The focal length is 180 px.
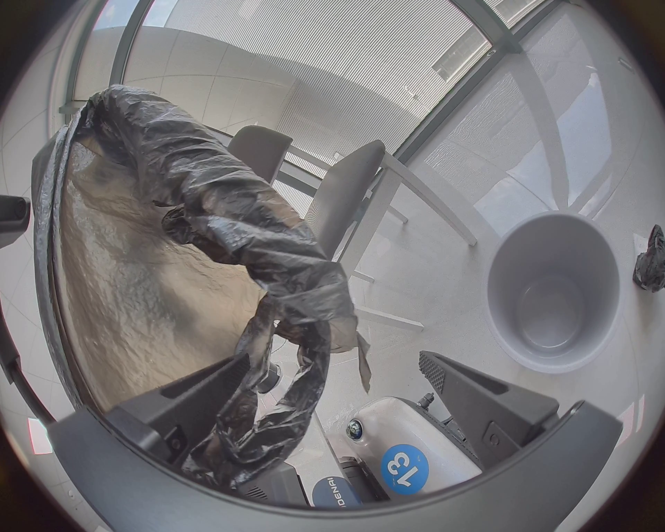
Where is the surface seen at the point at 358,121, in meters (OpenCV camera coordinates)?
(0.146, -0.794, 0.815)

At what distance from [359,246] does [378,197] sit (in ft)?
0.351

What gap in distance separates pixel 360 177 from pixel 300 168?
0.831 meters

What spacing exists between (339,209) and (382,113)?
886 mm

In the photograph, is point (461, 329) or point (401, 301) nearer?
point (461, 329)

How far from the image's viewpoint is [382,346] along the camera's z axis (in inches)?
25.90

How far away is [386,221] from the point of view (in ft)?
2.963

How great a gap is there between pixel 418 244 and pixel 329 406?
887 millimetres

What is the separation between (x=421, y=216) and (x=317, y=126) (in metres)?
0.742

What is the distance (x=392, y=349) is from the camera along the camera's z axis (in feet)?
2.014

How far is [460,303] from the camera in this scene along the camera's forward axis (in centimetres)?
45.6

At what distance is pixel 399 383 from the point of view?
527mm

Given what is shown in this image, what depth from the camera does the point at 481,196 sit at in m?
0.474

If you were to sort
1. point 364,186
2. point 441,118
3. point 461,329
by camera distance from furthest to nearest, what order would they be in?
point 441,118
point 461,329
point 364,186

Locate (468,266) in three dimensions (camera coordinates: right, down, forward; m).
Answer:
(0.419, 0.000, 0.467)

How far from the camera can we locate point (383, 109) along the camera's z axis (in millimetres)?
756

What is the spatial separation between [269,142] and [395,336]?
834 millimetres

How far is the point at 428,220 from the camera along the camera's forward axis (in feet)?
2.186

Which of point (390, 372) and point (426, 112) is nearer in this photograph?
point (390, 372)

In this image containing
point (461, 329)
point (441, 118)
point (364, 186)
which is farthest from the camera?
point (441, 118)

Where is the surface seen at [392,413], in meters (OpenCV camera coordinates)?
(0.125, 0.307, 0.298)

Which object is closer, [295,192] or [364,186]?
[364,186]

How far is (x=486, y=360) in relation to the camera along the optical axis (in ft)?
1.082
